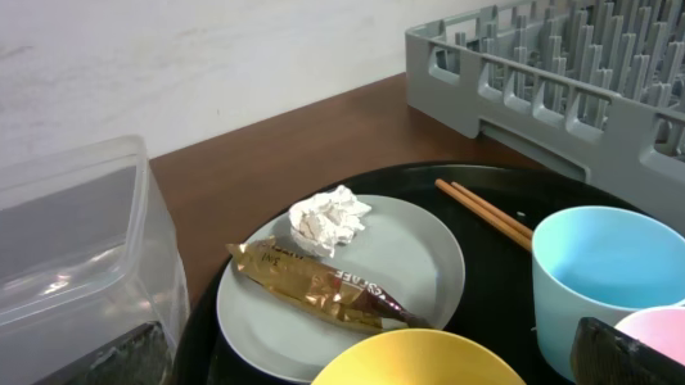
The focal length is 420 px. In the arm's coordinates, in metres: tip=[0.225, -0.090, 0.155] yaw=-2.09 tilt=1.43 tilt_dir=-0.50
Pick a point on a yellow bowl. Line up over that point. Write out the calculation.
Yellow bowl: pixel (413, 381)
Going straight down, the gripper lands: below the picture
Offset right in the picture: about 0.004 m
Offset up in the picture: about 0.077 m
Picture right, in the arm's axes = (cos(yaw), sin(yaw)) = (cos(-2.09), sin(-2.09)) = (-0.496, -0.868)
Picture up, in the arm's axes = (-sin(yaw), cos(yaw)) = (0.868, -0.496)
Move = offset right * picture right + offset up * picture up = 0.004 * (-0.496, -0.868) + 0.077 * (0.868, -0.496) = (0.065, -0.042) m
New position = tip + move = (0.225, -0.090) + (0.065, -0.042) = (0.290, -0.132) m
Distance to move = sqrt(0.065^2 + (-0.042)^2) = 0.077 m
Lined up already (within 0.02 m)? 0.077 >= 0.02, so no
